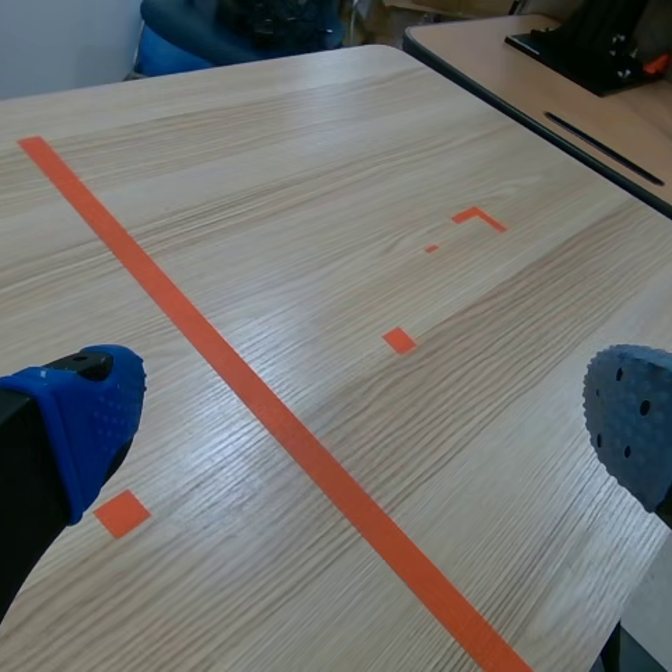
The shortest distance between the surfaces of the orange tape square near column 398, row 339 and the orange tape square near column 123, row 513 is 198mm.
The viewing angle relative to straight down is 44 deg.
